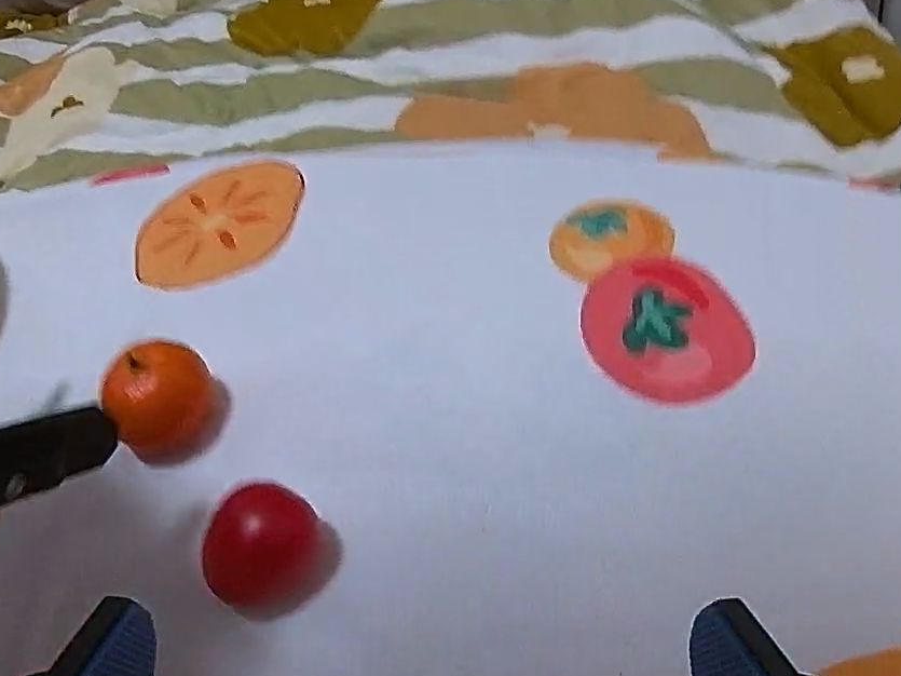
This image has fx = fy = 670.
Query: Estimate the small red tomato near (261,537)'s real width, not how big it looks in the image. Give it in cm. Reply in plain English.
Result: That'd be about 3.0 cm.
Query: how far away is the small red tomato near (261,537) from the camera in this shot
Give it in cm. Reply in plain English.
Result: It's roughly 16.8 cm from the lens.
